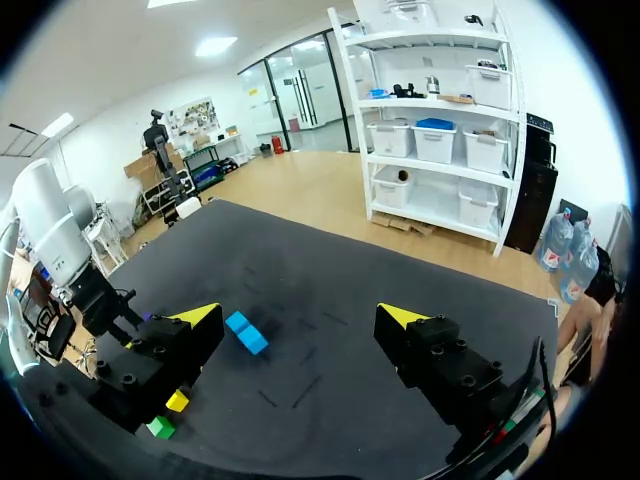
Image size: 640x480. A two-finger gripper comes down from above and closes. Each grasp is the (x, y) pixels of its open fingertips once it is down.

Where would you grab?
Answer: [[237, 345], [260, 325]]

